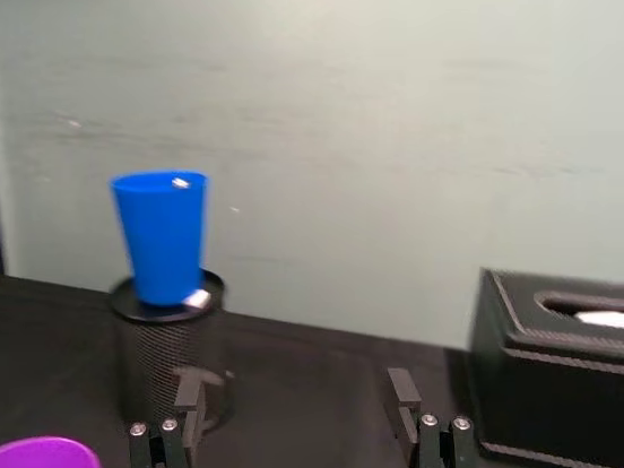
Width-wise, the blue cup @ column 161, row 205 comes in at forty-eight millimetres.
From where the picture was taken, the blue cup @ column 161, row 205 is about two hundred sixty-eight millimetres away.
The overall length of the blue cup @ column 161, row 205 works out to ninety-seven millimetres.
